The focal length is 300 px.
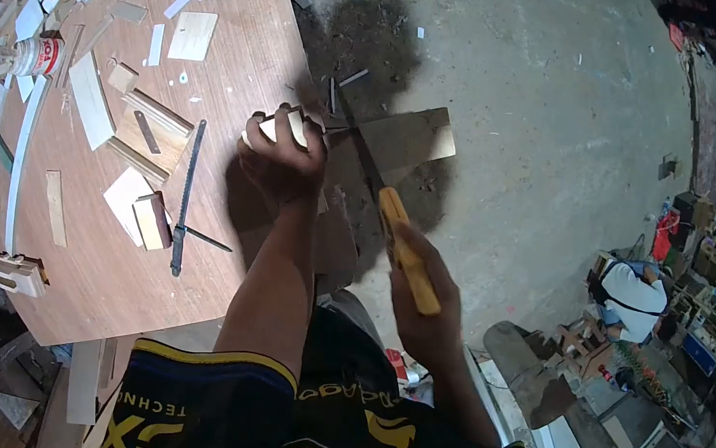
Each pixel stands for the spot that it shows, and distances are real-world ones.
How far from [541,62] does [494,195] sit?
0.818 m

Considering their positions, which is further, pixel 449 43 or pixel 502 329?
pixel 502 329

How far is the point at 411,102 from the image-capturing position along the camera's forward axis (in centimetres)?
121.2

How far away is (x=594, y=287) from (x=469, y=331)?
1285 millimetres

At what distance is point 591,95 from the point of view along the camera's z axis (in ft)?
4.396

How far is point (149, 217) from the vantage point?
1.455 ft

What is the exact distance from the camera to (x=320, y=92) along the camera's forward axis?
1142 mm

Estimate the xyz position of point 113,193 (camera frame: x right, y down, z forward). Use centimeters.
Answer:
(-47.6, -7.2, 43.5)

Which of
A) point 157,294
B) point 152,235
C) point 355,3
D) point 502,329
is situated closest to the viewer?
point 152,235

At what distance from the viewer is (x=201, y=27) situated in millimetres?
356

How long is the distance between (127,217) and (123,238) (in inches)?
2.10

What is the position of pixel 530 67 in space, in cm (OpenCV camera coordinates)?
(91.1, -83.2, 121.4)

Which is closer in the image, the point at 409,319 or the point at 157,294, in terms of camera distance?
the point at 409,319

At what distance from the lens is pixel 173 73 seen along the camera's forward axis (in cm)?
38.7

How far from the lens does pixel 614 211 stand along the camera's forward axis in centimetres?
171.9

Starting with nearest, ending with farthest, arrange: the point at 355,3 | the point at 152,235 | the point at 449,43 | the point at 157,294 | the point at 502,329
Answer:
the point at 152,235 < the point at 157,294 < the point at 355,3 < the point at 449,43 < the point at 502,329

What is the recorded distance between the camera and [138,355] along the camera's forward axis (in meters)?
0.160

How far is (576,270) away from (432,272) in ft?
7.594

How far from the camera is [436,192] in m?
1.411

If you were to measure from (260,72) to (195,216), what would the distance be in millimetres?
281

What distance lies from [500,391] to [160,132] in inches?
99.49

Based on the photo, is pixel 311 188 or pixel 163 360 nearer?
pixel 163 360

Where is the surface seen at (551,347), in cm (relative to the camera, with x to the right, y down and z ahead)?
(188.8, 113.1, 222.6)
